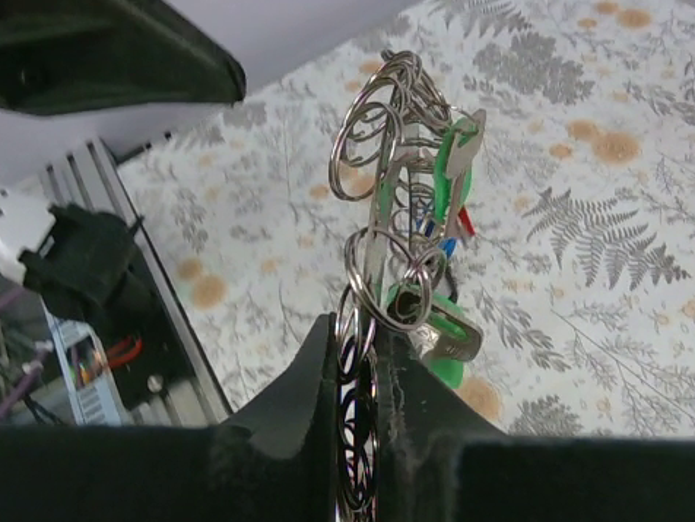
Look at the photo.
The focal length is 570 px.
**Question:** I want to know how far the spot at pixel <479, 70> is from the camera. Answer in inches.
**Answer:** roughly 27.4 inches

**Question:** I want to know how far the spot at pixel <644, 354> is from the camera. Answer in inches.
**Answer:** roughly 18.4 inches

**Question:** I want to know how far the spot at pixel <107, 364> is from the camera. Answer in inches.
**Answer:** roughly 22.3 inches

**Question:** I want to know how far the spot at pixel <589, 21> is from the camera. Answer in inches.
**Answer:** roughly 27.8 inches

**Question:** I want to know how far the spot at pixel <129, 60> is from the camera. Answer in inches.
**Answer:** roughly 6.2 inches

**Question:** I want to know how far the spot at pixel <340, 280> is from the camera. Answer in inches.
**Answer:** roughly 22.4 inches

